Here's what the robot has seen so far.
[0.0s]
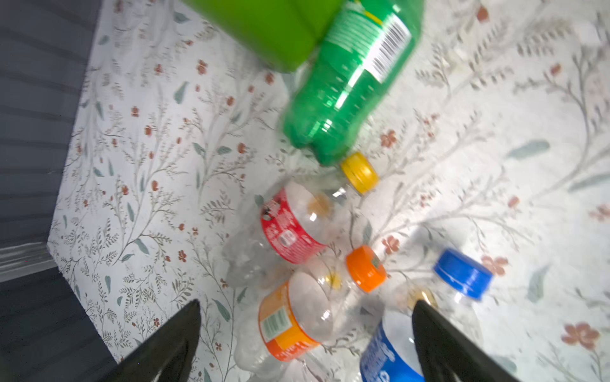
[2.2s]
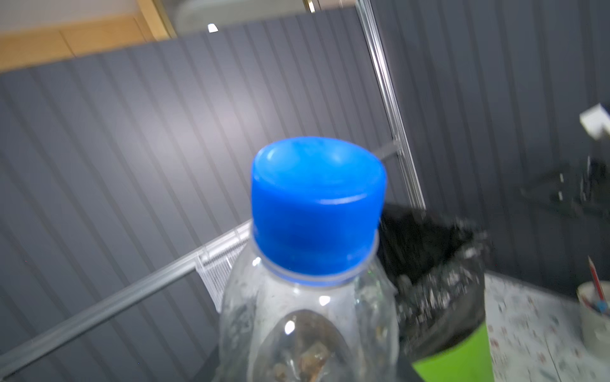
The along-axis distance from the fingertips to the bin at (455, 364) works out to 12.6 cm.
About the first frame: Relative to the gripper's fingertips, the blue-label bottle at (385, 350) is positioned 5.8 cm to the right, 7.5 cm down and 2.7 cm forward.
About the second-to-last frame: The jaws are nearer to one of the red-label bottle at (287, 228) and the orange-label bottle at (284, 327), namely the red-label bottle.
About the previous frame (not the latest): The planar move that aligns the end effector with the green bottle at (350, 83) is 3.2 cm to the right and 8.4 cm up.
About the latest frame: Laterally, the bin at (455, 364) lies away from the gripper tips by 24.3 cm to the right.
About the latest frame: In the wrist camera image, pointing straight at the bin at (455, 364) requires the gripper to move down.
